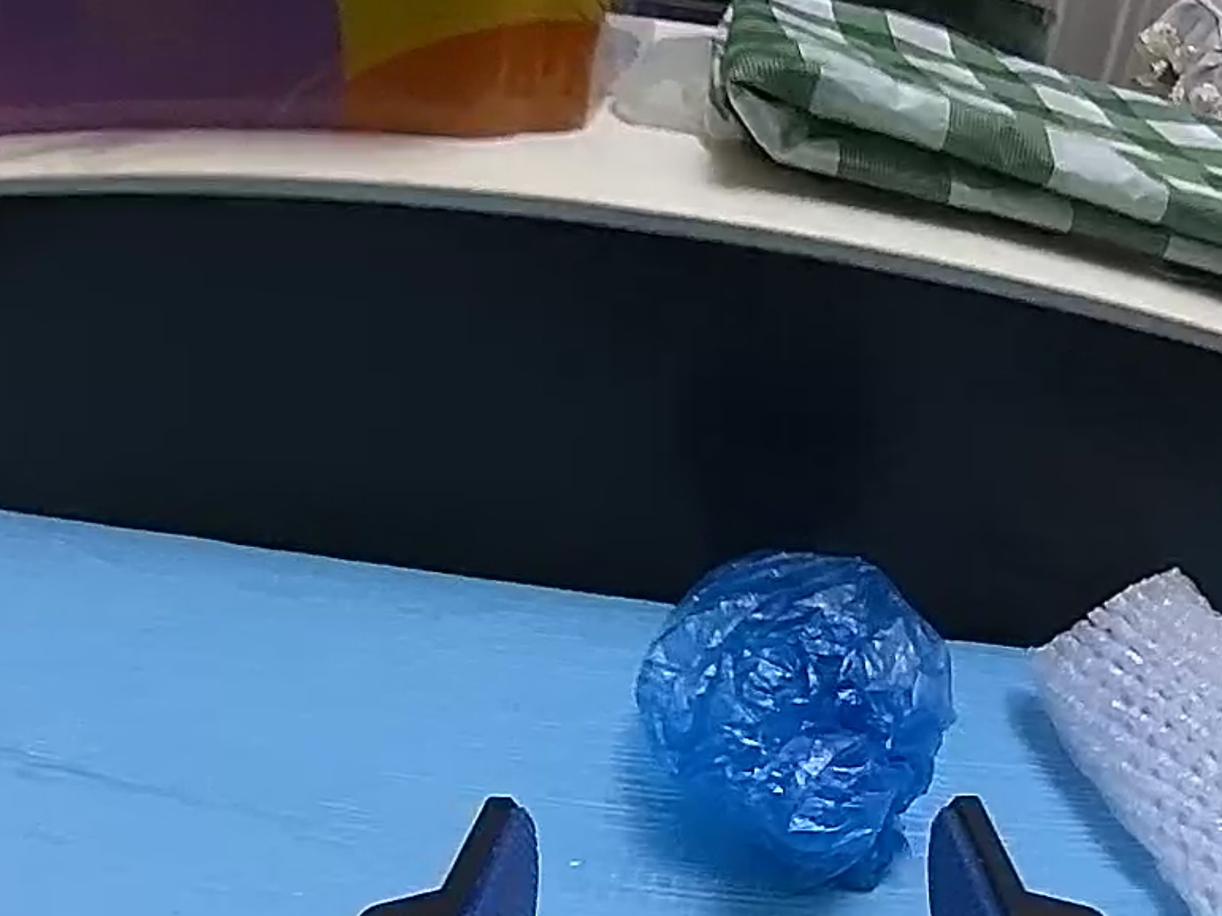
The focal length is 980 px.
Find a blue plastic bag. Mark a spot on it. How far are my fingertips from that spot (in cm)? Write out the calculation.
Where the fingertips would meet: at (736, 829), depth ≈ 13.1 cm
Blue plastic bag: at (794, 688), depth ≈ 17.2 cm
Forward = object depth − fingertip depth = 17.2 − 13.1 = 4.1 cm
Right of the fingertips ≈ 1.0 cm
Down from the fingertips ≈ -1.5 cm
Straight-line distance = √(forward² + right² + down²) = √(4.1² + 1.0² + (-1.5)²) = 4.5 cm
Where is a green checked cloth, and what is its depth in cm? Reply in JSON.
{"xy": [856, 94], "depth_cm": 19.7}
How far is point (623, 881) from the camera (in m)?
0.18
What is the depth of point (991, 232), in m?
0.22
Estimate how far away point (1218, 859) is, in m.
0.19
